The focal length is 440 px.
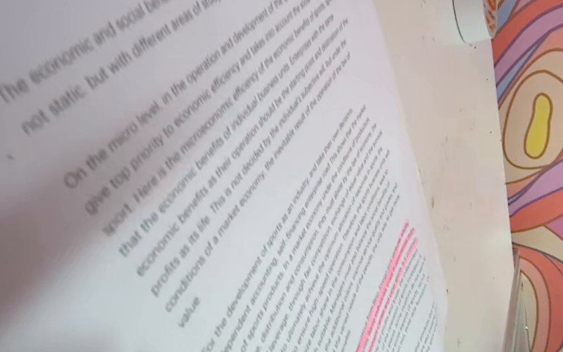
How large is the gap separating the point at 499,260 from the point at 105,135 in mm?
542

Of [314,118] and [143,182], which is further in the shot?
[314,118]

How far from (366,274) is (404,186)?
6.9 cm

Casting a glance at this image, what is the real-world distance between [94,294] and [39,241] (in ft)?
0.054

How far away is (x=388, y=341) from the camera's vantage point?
234 millimetres

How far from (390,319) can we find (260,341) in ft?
0.377

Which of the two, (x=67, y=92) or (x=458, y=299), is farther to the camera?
(x=458, y=299)

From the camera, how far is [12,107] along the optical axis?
9.1 cm

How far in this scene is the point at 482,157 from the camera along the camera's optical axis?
1.526 feet

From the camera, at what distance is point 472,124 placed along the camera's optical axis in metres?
0.432

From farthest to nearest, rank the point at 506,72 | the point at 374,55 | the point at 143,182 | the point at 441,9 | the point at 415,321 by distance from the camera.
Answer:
the point at 506,72
the point at 441,9
the point at 415,321
the point at 374,55
the point at 143,182

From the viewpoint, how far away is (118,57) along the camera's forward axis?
11.0cm

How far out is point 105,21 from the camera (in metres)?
0.107

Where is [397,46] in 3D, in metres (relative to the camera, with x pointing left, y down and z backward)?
(-0.072, -0.073, -0.263)

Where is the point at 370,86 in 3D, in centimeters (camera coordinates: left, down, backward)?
(-4.8, -4.3, -22.6)

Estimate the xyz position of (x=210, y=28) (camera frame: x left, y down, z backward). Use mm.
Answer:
(20, -40, -134)

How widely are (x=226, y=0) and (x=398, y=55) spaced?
0.152m

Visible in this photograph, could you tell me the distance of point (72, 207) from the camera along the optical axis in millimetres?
100

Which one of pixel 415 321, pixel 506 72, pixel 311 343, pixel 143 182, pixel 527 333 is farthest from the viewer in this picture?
pixel 527 333

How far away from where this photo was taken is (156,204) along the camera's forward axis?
4.60 inches

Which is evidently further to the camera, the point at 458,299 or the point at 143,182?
the point at 458,299

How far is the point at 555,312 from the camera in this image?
2.372ft
